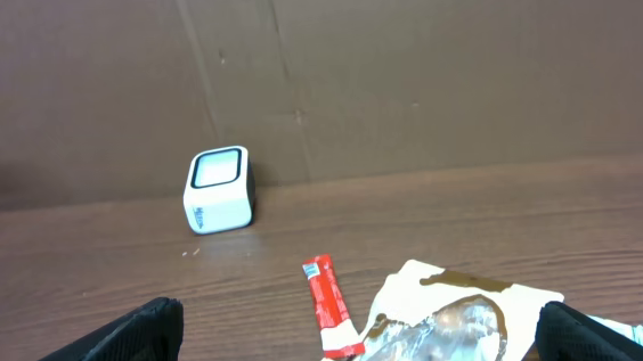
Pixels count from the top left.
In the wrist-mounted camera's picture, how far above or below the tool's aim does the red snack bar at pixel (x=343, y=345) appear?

Go 177 millimeters down.

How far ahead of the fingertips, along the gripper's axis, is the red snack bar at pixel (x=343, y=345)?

Something like 148 millimeters.

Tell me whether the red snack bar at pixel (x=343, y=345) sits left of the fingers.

yep

